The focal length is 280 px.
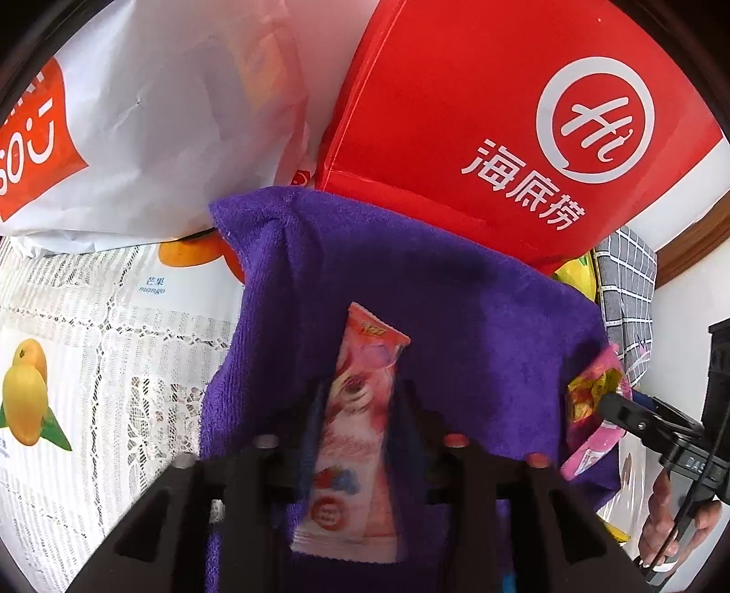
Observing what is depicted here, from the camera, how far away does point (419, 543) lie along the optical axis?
0.12 meters

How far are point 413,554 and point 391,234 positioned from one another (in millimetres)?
184

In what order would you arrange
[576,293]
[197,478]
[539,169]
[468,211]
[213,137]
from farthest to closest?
[576,293] > [468,211] > [539,169] > [213,137] > [197,478]

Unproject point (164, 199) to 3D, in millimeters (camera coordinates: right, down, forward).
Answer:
(-87, -53, 95)

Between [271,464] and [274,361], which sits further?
[274,361]

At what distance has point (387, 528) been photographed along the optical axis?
7.5 centimetres

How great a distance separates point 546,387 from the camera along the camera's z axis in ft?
0.63

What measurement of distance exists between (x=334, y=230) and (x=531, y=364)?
0.594 feet

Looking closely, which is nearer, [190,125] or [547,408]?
[190,125]

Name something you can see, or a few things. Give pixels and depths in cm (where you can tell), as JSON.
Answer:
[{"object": "white bag", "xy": [151, 114]}, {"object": "red bag", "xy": [502, 114], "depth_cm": 9.0}, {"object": "purple towel", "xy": [410, 283], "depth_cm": 17.2}, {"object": "fruit-print tablecloth", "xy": [91, 342]}, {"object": "long pink candy-bar wrapper", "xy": [356, 438], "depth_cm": 9.9}]

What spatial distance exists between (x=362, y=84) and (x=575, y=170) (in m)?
0.12

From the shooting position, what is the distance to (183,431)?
10.3 cm

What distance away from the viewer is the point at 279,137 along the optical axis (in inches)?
4.77

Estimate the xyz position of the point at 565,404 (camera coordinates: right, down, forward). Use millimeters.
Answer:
(181, 77, 189)

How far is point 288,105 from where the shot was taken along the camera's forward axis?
0.11 m

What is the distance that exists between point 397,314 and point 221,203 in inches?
4.50

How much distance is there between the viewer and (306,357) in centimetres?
13.7

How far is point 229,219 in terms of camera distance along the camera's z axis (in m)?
0.11
